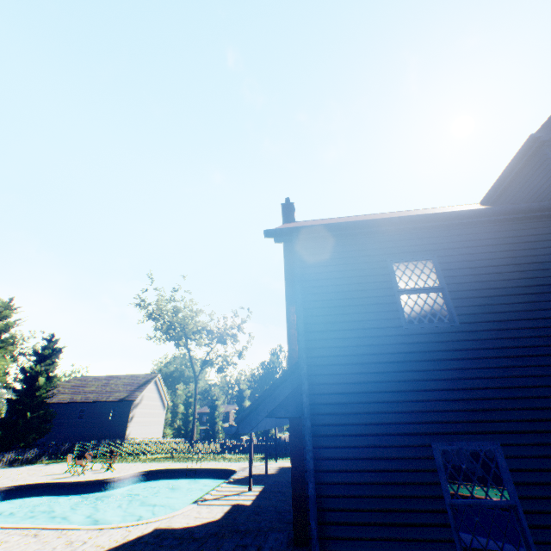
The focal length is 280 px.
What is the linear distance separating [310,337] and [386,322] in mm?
1553

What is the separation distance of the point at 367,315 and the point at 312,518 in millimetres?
3469

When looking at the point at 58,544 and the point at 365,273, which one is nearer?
the point at 365,273

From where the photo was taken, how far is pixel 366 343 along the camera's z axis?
5363mm

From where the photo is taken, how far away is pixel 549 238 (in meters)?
5.85

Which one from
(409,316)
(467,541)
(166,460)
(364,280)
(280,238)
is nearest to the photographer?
(364,280)

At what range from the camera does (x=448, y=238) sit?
617cm

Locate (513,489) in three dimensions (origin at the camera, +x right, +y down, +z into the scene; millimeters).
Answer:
(3554, 3194, 4113)

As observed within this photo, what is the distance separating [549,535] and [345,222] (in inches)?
229

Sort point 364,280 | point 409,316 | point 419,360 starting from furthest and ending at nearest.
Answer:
point 409,316
point 364,280
point 419,360

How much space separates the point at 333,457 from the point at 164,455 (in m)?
30.0

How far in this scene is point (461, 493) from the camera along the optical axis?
8.31m

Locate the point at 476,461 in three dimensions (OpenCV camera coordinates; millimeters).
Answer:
(8847, 8165, 12125)

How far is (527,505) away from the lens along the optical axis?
158 inches

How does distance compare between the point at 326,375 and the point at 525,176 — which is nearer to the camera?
the point at 326,375

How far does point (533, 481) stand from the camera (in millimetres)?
4133

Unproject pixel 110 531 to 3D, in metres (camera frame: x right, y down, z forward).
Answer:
(-5.08, 7.90, 8.49)

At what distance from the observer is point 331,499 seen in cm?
435

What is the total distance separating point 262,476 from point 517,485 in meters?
15.5

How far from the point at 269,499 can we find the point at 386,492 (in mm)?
9529

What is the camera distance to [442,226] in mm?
6254

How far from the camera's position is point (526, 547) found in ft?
12.7

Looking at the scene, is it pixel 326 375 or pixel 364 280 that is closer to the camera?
pixel 326 375
